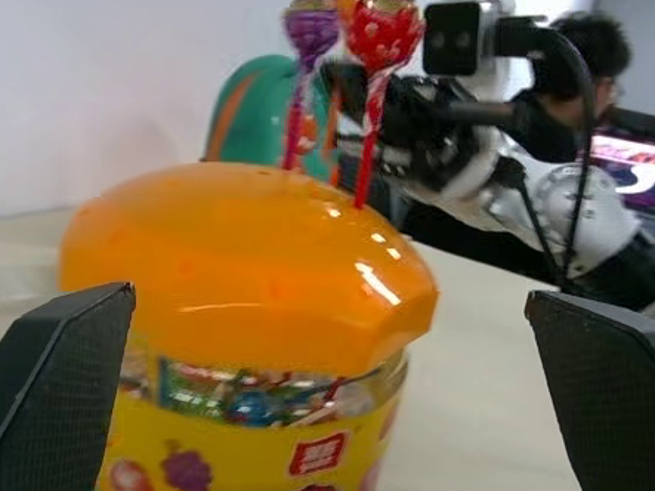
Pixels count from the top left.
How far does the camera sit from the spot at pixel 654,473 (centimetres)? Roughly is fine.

The spot at pixel 654,473 sits about 7 cm away.

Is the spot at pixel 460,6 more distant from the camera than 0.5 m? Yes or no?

no

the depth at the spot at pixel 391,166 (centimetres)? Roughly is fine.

Close to 37 cm.

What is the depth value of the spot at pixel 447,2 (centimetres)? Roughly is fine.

Somewhere near 34 cm.

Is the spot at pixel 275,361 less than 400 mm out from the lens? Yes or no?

yes

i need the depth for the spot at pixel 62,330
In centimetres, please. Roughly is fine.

The depth is 7 cm.

